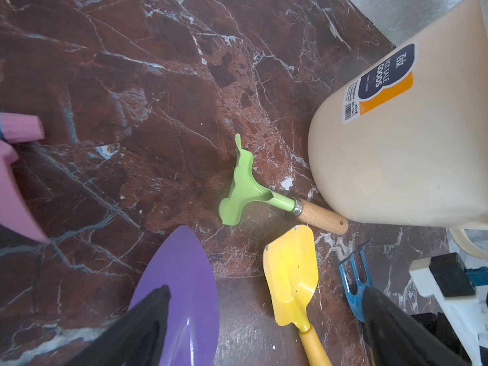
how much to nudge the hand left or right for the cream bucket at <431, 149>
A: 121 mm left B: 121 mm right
B

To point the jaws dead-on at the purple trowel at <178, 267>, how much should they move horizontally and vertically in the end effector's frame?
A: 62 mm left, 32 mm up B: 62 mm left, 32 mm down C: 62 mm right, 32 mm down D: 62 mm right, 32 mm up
B

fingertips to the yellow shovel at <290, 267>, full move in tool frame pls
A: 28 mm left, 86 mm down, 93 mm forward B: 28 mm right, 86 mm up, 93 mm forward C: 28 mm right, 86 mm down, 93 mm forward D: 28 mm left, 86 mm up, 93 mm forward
C

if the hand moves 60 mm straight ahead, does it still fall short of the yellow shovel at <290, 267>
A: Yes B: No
A

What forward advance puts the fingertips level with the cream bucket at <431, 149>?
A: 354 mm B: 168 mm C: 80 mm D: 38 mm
C

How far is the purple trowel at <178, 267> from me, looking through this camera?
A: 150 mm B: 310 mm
A

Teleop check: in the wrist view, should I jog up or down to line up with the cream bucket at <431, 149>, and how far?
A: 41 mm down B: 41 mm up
B

